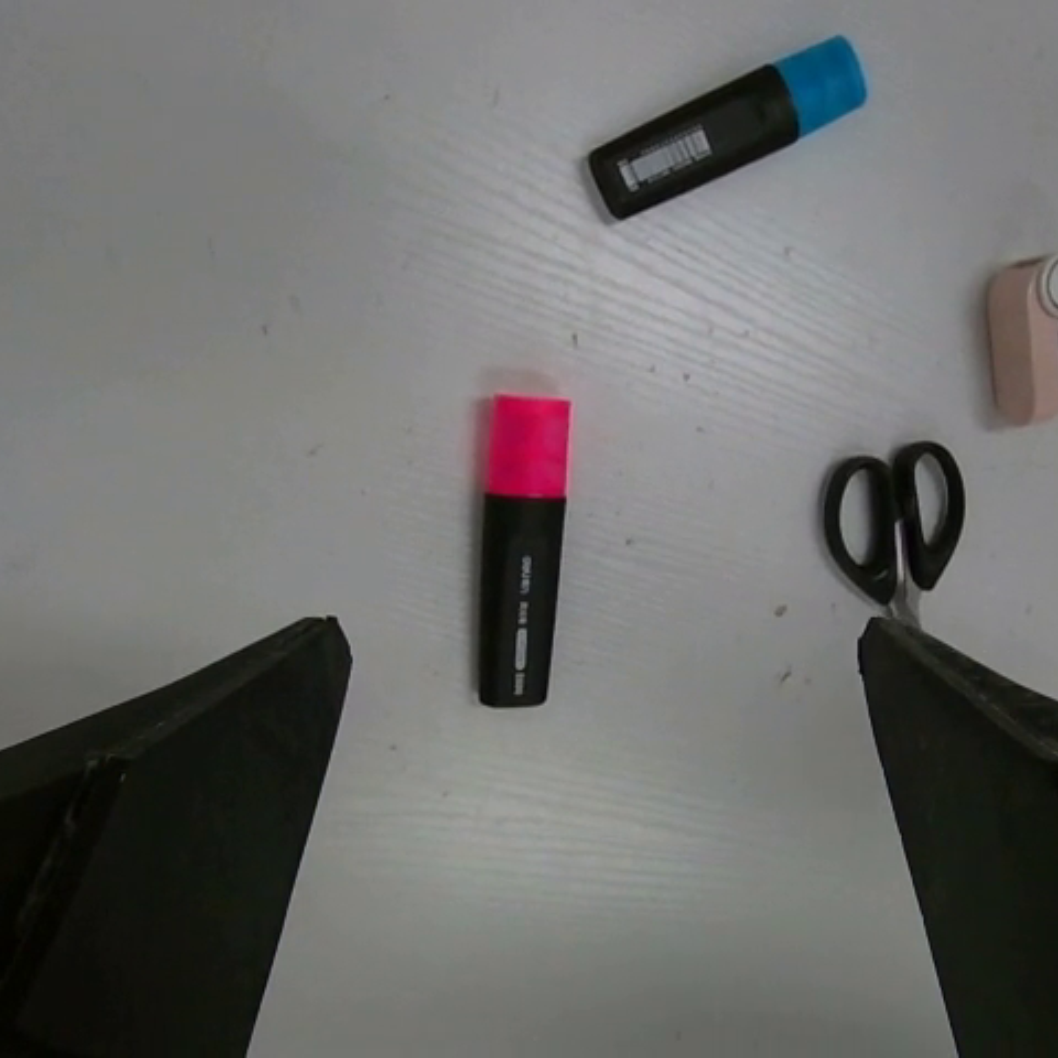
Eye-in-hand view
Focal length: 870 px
To grasp the blue-capped black marker seen at (726, 131), what opening width is needed, in mm?
Answer:
26 mm
Say how far the pink-and-black highlighter seen at (523, 552) is from the blue-capped black marker seen at (726, 131). [mm]
Answer:
156 mm
